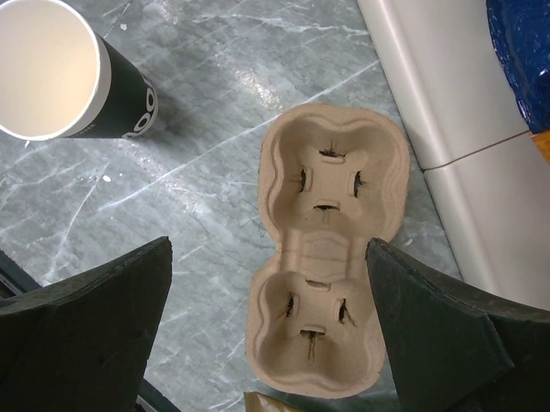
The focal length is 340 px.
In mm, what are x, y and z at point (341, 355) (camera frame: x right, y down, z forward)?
(49, 123, 272)

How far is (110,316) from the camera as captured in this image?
0.313 feet

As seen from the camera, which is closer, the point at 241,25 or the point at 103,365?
the point at 103,365

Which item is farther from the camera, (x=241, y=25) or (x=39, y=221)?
(x=39, y=221)

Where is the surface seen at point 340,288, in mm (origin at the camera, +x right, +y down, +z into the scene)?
(50, 71, 281)

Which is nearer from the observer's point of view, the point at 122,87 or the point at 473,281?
the point at 122,87

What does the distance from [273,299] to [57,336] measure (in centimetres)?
19.9

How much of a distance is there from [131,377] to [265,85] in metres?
0.257

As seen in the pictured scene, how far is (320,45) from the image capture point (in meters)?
0.297

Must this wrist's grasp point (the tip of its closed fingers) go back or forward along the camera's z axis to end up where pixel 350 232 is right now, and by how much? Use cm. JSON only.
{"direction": "forward", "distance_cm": 10.5}

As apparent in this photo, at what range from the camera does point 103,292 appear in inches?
3.63

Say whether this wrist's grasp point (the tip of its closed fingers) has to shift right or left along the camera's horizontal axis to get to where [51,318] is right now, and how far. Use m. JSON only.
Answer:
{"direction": "left", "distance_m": 0.044}

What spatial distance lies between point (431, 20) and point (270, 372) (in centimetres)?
29.7

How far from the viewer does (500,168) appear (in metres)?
0.267

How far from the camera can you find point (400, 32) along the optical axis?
0.853ft

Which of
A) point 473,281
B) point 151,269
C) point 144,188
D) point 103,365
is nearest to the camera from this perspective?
point 103,365

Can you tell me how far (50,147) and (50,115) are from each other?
138 mm

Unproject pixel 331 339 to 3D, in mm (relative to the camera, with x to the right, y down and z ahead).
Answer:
(43, 115, 287)

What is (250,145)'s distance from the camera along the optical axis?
12.22 inches

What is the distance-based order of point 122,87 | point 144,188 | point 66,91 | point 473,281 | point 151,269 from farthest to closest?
point 144,188 > point 473,281 > point 122,87 > point 66,91 > point 151,269

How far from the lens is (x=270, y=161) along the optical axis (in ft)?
0.788

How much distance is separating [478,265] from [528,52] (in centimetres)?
16.1

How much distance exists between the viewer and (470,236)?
27.2 centimetres

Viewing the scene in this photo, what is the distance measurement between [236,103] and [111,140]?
0.417 feet

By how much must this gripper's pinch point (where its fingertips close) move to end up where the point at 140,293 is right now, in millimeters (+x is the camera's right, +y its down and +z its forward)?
(-43, 12, -34)

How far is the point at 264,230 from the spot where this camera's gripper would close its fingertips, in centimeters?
16.7

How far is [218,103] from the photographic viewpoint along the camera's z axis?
12.19 inches
